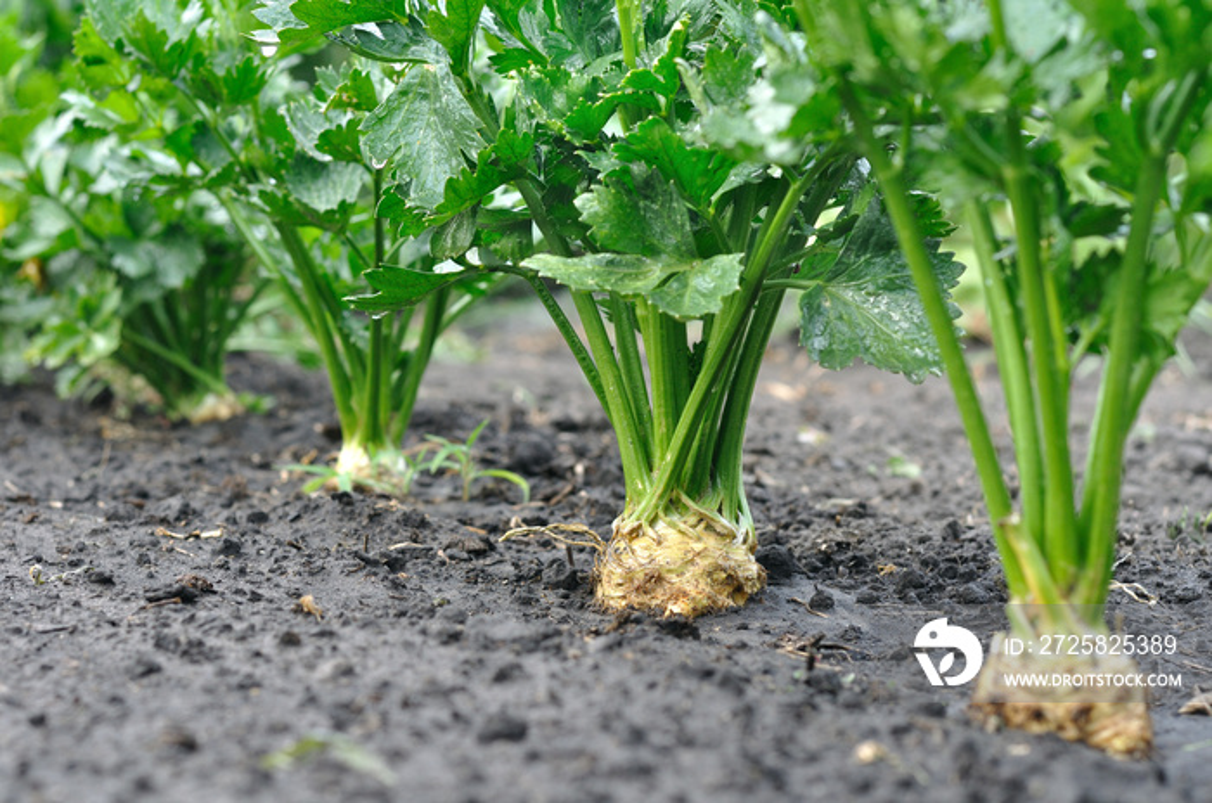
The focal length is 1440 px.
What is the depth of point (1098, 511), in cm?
69.9
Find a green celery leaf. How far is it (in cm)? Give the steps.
Location: (650, 279)
Opposite edges: (523, 265), (738, 286)
Span in the image = √((738 - 523)² + (286 - 265)²) = 216 px
Actual span ≈ 11.6 cm
Distance = focal length · actual span / span in the image = 1440 · 11.6 / 216 = 77.3 cm
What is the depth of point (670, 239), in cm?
80.5
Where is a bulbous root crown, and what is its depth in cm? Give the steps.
Location: (1067, 703)
Opposite edges: (977, 679), (1150, 720)
Span in the image = √((1150 - 977)² + (720 - 679)²) = 178 px
Actual span ≈ 8.6 cm
Distance = focal length · actual span / span in the image = 1440 · 8.6 / 178 = 69.6 cm
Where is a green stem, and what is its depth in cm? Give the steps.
Location: (1124, 353)
Opposite edges: (1088, 603), (1192, 73)
Span in the image = √((1192 - 1088)² + (603 - 73)²) = 540 px
Actual span ≈ 25.8 cm
Distance = focal length · actual span / span in the image = 1440 · 25.8 / 540 = 68.8 cm
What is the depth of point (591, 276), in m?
0.776
